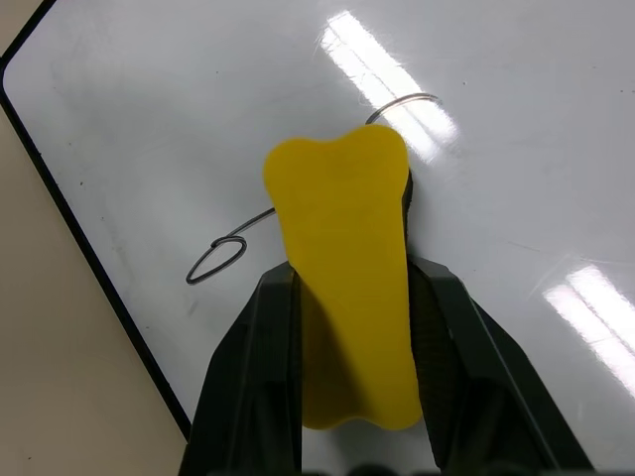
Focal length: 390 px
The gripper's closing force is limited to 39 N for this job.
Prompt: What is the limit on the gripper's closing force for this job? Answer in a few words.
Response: 39 N

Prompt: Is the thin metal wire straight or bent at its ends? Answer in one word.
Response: Bent

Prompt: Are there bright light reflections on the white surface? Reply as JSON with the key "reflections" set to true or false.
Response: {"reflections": true}

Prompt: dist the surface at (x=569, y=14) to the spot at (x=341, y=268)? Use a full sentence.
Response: A string stretched from the surface at (x=569, y=14) to the spot at (x=341, y=268) would measure 8.8 cm.

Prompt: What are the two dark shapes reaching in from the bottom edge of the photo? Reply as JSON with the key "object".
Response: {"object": "gripper jaws"}

